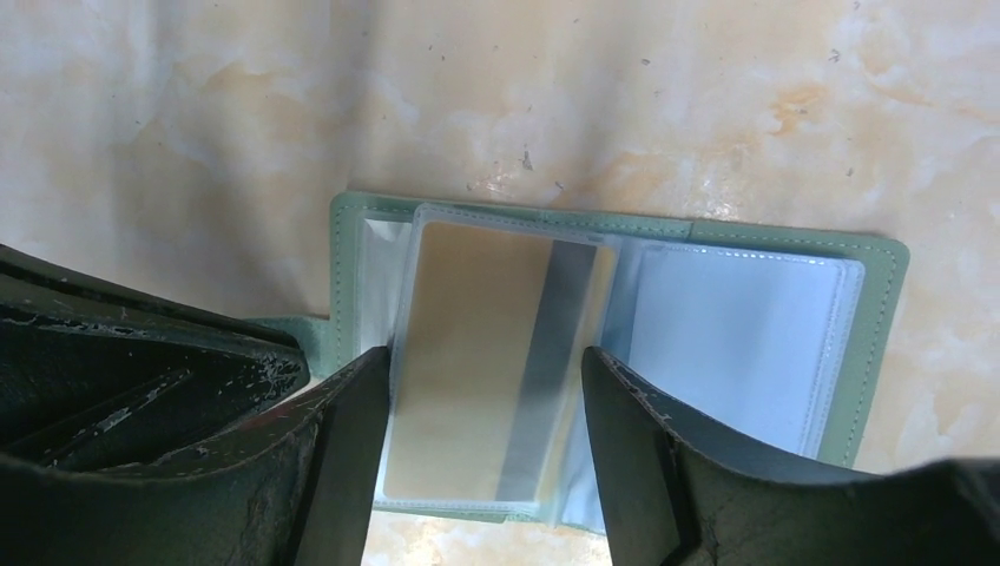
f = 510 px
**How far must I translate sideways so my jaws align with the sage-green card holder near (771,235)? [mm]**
right: 80

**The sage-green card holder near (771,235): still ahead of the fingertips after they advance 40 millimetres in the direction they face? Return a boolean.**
false

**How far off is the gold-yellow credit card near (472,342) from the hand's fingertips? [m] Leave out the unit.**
0.006

